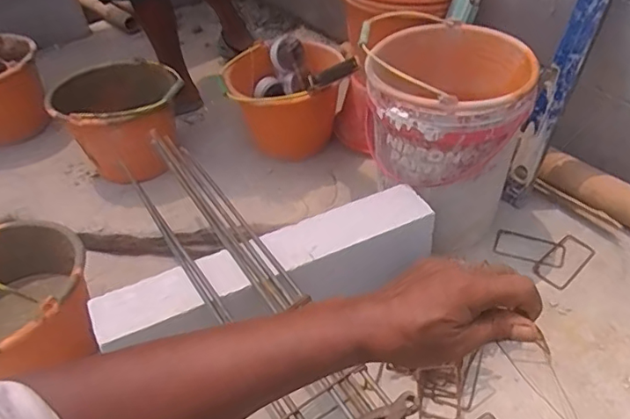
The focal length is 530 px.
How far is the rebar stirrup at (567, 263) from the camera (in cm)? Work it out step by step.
Edges: (582, 241), (544, 282)
Actual size ≈ 12.5 cm
Size in pixels = √((582 − 544)² + (282 − 241)²) = 56 px
Depth = focal length × actual size ÷ size in pixels = 530 × 12.5 ÷ 56 = 118.3 cm
